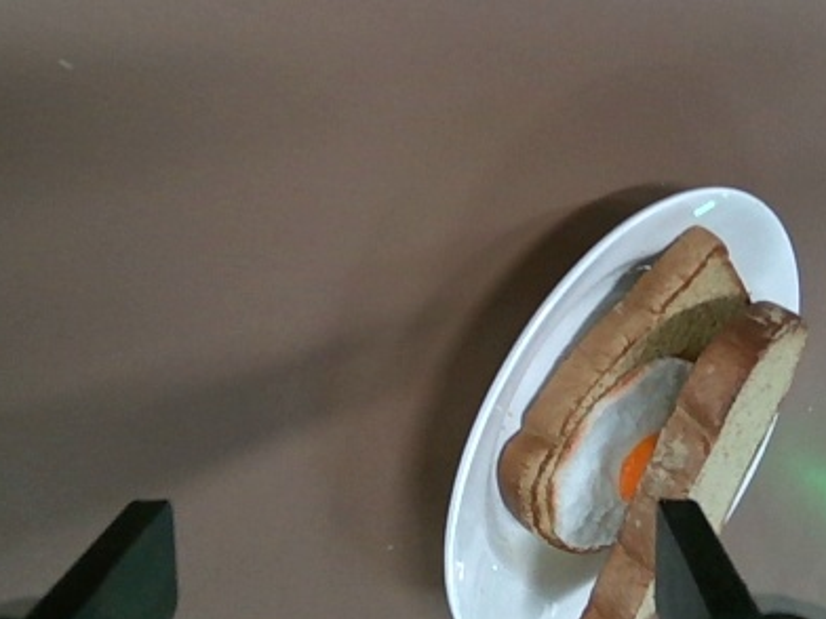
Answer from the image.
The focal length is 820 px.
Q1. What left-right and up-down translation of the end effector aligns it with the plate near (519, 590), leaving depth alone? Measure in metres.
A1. Right by 0.03 m / down by 0.11 m

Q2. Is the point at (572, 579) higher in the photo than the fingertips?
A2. No

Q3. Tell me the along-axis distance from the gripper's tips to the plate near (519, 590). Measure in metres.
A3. 0.17 m

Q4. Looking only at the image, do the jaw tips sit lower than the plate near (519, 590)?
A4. No

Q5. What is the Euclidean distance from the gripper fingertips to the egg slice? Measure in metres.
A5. 0.18 m

